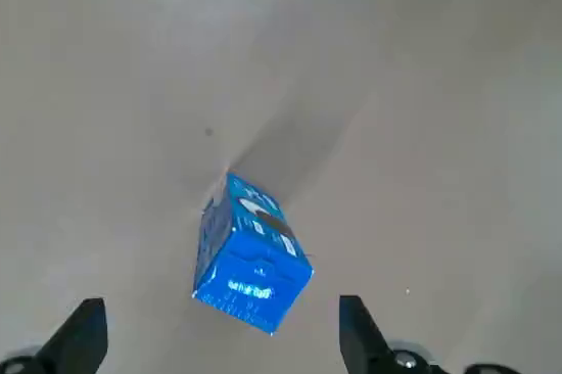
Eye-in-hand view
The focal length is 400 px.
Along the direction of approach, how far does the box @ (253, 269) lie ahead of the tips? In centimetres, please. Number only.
9.0
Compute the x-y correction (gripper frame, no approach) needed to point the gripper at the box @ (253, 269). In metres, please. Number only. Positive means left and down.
-0.012, 0.024
